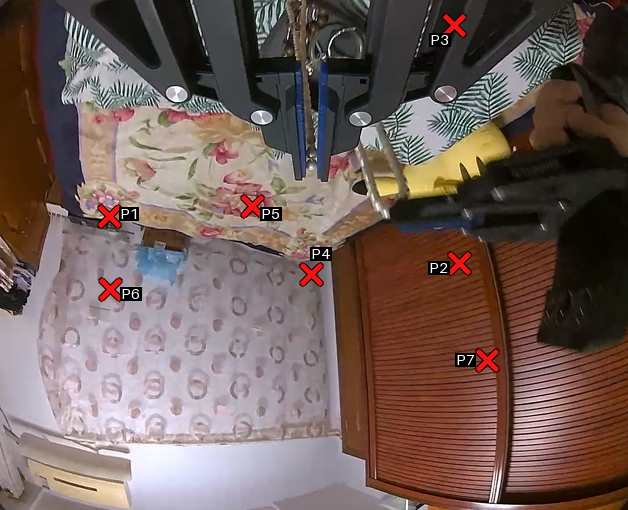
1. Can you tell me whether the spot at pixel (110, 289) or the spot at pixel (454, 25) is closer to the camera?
spot at pixel (454, 25)
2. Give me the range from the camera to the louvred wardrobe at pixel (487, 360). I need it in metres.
0.790
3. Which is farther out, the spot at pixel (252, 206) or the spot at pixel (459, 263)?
spot at pixel (252, 206)
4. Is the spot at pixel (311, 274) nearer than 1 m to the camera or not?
no
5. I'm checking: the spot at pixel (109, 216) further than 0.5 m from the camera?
yes
